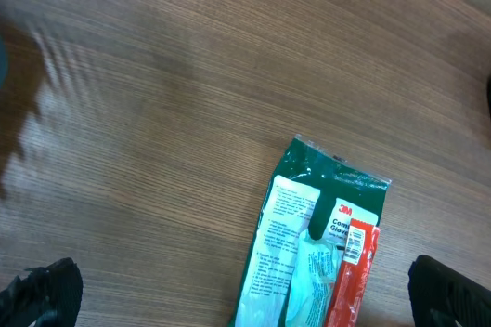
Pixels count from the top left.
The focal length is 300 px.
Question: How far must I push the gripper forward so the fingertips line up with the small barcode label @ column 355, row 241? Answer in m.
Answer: 0.153 m.

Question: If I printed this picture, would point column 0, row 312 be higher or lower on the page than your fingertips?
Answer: Lower.

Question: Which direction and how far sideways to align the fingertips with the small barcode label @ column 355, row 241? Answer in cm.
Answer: Right: 9.7 cm.

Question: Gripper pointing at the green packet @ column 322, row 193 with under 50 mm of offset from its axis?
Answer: No.

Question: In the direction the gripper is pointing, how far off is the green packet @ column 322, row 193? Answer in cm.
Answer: 19.9 cm.

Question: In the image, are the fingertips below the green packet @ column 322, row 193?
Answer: Yes.

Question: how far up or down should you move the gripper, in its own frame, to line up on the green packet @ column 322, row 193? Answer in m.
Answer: Down: 0.090 m.

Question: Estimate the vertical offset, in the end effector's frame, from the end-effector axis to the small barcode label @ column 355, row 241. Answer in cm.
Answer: Down: 11.3 cm.

